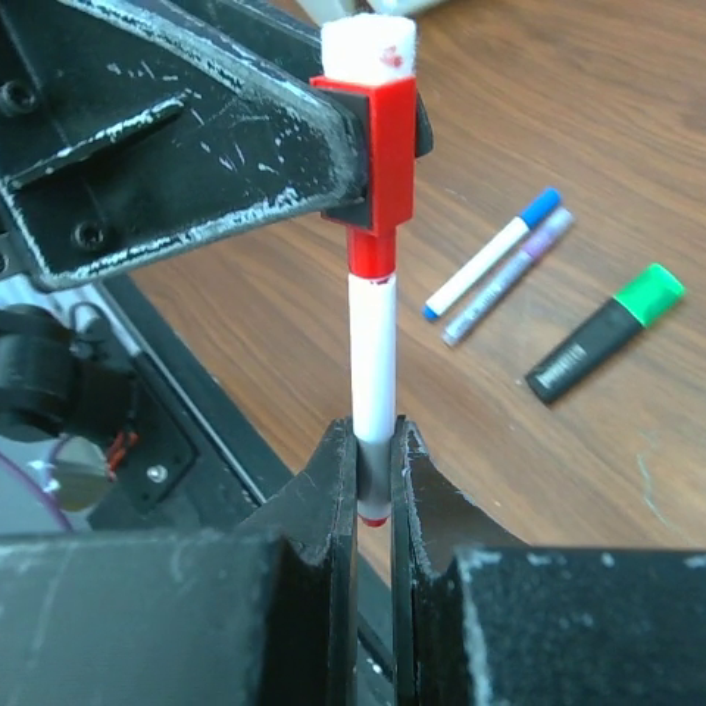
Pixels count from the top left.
Q: Does the black marker surpass 5cm in width?
A: No.
Q: How long is the black marker at its longest point in centimetres? Round it.
A: 10cm.
Q: How far into the scene is the black marker, counting from the camera in centimetres? Round it.
A: 34cm.
Q: What's the depth of the purple pen in this frame in centimetres? Round it.
A: 39cm.
